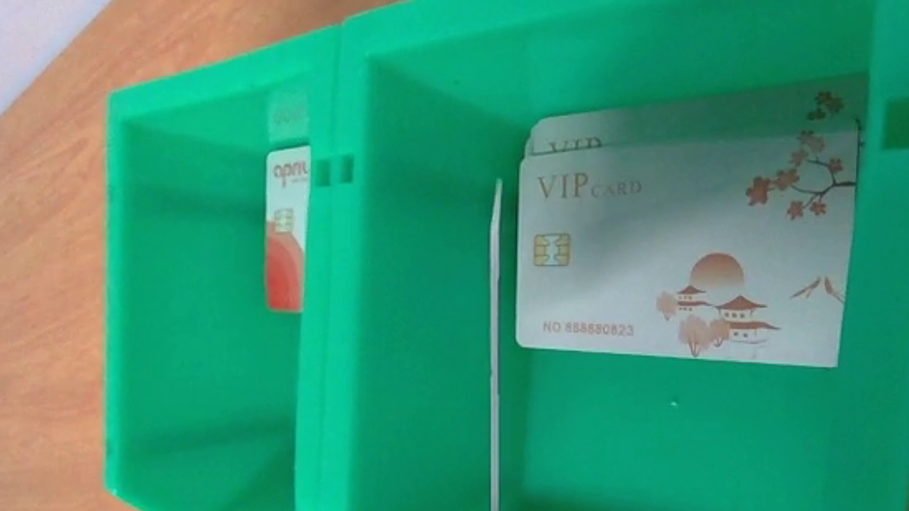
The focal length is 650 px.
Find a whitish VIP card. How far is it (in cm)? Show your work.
Pixel: (699, 250)
Edges: (680, 356), (692, 143)
Size in the image = sqrt((692 - 680)^2 + (356 - 143)^2) = 213 px
Actual size: about 5.2 cm
Distance from the camera = focal length * actual size / size in the image = 650 * 5.2 / 213 = 15.9 cm
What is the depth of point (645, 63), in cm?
13.8
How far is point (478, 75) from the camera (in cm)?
15.2
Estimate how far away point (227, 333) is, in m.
0.25
